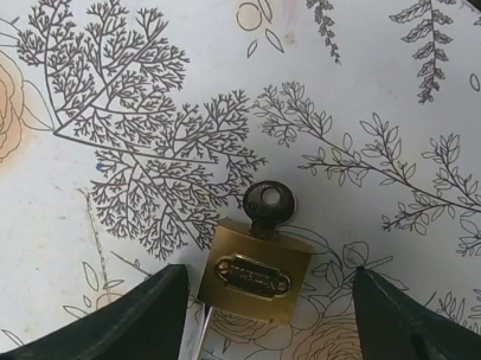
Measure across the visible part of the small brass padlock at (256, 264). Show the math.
True span ≈ 4.2 cm
Edges: (240, 314), (283, 185)
Span in the image = √((283 - 240)² + (314 - 185)²) = 136 px
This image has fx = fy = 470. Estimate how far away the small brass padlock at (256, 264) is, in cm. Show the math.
Distance = focal length · true span / span in the image = 470 · 4.2 / 136 = 14.5 cm
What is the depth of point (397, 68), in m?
0.134
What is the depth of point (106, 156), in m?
0.142
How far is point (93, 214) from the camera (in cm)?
14.7
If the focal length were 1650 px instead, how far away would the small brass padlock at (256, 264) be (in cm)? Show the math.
Distance = focal length · true span / span in the image = 1650 · 4.2 / 136 = 51.0 cm
